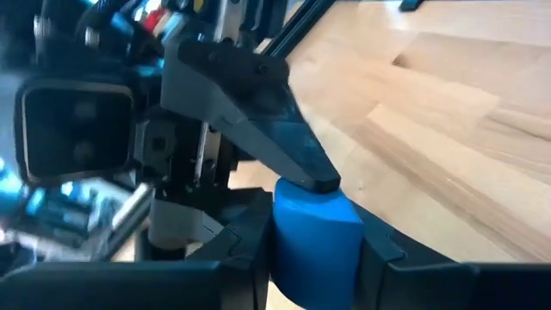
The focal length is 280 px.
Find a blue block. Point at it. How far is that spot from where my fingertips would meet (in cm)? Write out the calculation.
Where the fingertips would meet: at (303, 206), depth ≈ 11.0 cm
Blue block: at (316, 219), depth ≈ 7.3 cm
Ahead = object depth − fingertip depth = 7.3 − 11.0 = -3.7 cm
Right of the fingertips ≈ 0.0 cm
Down from the fingertips ≈ -0.3 cm
Distance = √(ahead² + right² + down²) = √((-3.7)² + 0.0² + (-0.3)²) = 3.7 cm
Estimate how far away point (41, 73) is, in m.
0.108
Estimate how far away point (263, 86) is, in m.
0.128
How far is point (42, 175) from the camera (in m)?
0.115
